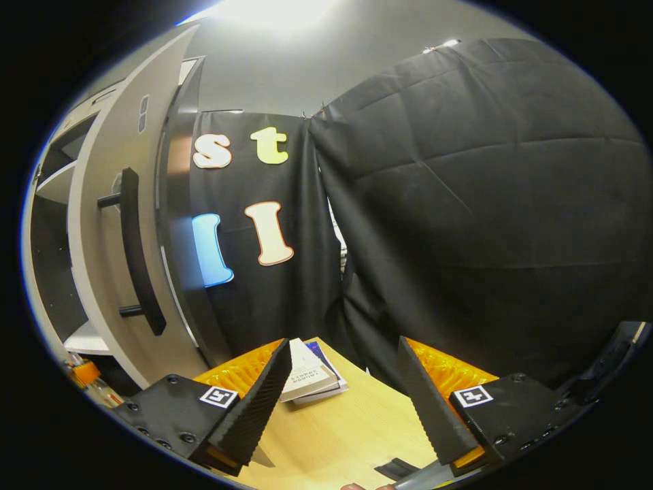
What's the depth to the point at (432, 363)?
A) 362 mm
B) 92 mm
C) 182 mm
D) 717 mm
B) 92 mm
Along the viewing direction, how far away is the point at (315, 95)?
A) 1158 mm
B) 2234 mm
A) 1158 mm
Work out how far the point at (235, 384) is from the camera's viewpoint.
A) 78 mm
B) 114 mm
A) 78 mm
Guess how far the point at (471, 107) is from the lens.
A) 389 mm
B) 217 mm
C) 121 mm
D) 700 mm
A) 389 mm
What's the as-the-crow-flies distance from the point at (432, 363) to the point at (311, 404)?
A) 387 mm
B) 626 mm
B) 626 mm
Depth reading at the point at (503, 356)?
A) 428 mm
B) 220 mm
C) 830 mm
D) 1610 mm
A) 428 mm
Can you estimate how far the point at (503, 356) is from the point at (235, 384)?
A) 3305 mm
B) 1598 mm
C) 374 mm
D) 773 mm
D) 773 mm
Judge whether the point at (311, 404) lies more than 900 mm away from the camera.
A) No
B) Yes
A) No
